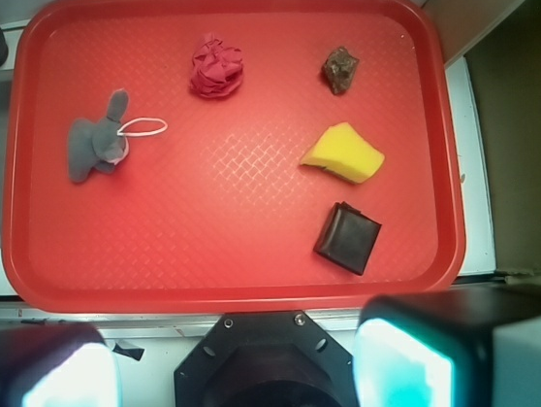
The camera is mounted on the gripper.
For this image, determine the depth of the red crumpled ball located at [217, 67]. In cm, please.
27.3 centimetres.
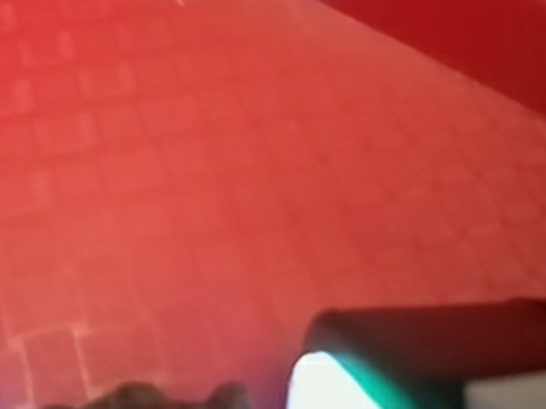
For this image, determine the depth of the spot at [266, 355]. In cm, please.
8.0 centimetres.
